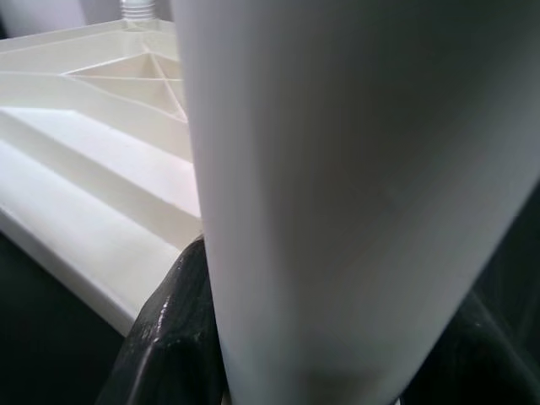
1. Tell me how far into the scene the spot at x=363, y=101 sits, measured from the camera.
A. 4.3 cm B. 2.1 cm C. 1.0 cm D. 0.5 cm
A
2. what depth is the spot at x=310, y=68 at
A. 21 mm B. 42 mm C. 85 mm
B
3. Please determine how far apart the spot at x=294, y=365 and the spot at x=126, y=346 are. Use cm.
2.8 cm.
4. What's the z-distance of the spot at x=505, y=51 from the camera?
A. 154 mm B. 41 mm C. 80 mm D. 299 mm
B
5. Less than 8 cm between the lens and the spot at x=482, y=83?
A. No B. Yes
B
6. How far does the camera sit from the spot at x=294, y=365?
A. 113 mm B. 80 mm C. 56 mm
C
